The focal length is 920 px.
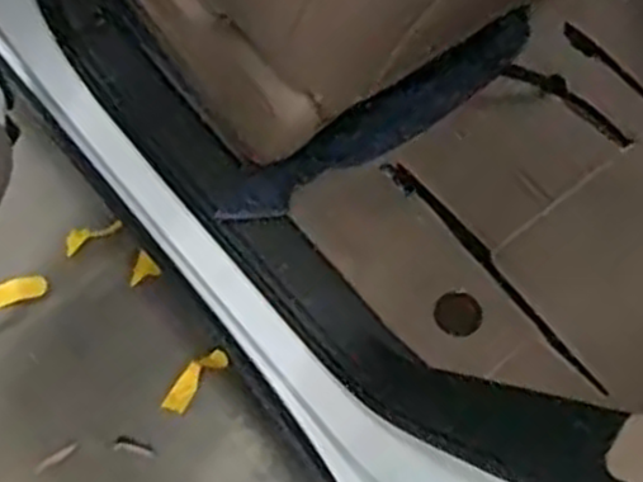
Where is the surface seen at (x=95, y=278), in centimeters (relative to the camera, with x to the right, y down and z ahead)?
(-37.0, 6.1, 151.7)

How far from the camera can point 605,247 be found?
122.0cm

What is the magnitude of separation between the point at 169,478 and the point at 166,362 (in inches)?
7.20

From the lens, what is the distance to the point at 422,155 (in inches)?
49.96

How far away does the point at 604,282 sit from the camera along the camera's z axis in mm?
1221

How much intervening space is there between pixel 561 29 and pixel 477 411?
616 mm

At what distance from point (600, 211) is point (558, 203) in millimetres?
56

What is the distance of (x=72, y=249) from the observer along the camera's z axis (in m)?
1.51

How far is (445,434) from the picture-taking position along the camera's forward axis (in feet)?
3.21

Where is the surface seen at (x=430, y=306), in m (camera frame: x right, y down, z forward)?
(0.140, 0.084, 1.175)

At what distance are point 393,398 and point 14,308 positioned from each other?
747 mm

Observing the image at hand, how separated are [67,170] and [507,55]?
2.298ft

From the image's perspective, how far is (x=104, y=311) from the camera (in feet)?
4.96

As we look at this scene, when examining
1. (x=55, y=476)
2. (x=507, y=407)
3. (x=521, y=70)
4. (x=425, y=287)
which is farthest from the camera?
(x=55, y=476)

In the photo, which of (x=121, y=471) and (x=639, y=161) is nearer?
(x=639, y=161)

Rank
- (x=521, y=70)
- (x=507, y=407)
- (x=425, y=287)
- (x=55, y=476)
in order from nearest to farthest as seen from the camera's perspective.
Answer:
(x=507, y=407), (x=425, y=287), (x=521, y=70), (x=55, y=476)

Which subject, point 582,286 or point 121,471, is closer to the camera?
point 582,286

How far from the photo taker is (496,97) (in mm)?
1286

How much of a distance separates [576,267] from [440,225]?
20.3 centimetres

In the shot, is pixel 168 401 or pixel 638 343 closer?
pixel 638 343

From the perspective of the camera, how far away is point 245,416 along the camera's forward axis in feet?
4.73

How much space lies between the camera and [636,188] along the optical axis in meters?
1.22

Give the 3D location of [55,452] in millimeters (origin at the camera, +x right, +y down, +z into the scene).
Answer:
(-415, 329, 1444)
